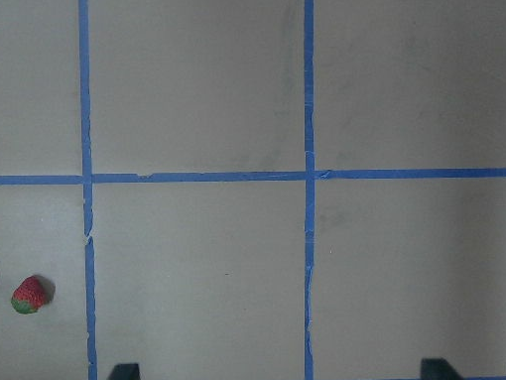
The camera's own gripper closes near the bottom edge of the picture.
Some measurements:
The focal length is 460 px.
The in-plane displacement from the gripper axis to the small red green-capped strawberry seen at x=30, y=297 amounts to 23.9 cm to the left and 7.1 cm down.
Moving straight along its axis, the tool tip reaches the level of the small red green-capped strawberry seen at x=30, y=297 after 31.6 cm.
